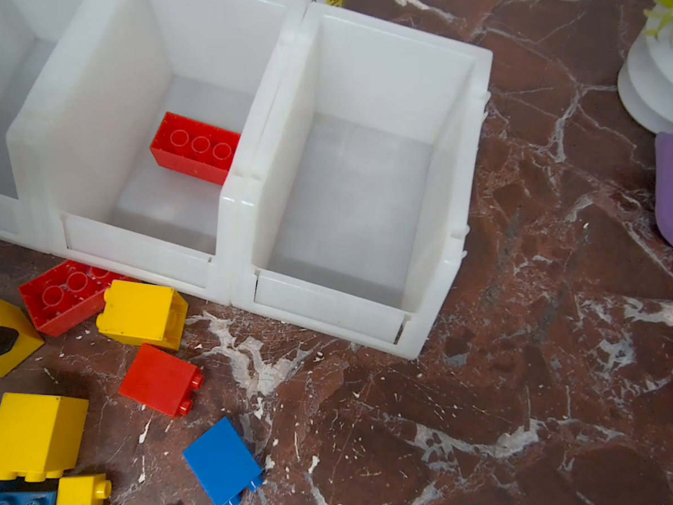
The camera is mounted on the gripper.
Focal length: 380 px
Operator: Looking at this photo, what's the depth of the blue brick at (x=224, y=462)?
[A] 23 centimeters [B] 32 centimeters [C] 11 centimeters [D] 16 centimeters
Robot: [A] 23 centimeters
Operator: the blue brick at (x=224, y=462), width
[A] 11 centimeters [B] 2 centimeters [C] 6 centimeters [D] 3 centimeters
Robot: [D] 3 centimeters
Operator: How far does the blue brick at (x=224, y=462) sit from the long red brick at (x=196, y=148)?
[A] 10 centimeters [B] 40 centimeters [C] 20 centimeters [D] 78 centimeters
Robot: [C] 20 centimeters
